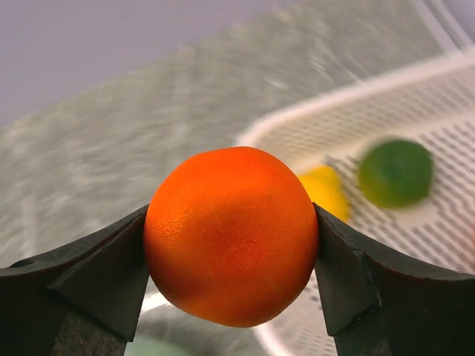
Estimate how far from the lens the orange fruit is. 10.5 cm
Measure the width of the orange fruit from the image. 6.9 cm
